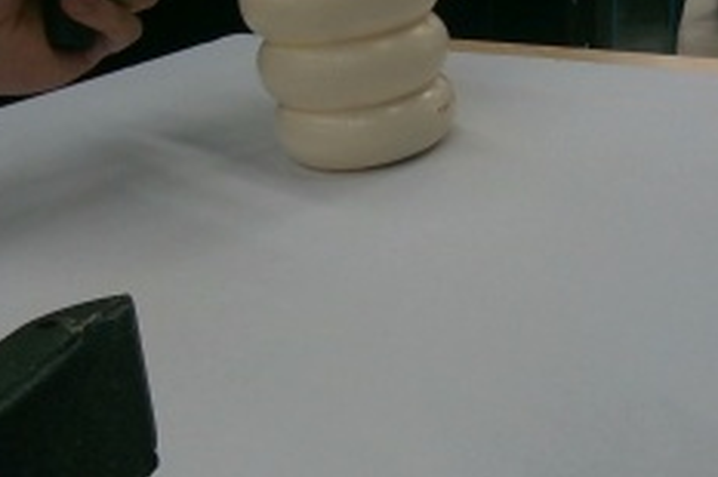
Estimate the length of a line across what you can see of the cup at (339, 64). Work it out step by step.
True size ≈ 9.3 cm
Endpoints: (259, 67), (440, 62)
Apparent size = √((440 - 259)² + (67 - 62)²) = 181 px
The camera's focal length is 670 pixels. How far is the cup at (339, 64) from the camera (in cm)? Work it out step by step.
Depth = focal length × true size / apparent size = 670 × 9.3 / 181 = 34.4 cm
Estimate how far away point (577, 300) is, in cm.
23.5
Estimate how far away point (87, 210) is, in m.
0.363
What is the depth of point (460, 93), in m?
0.451
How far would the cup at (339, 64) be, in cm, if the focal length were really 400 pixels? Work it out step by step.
Depth = focal length × true size / apparent size = 400 × 9.3 / 181 = 20.6 cm
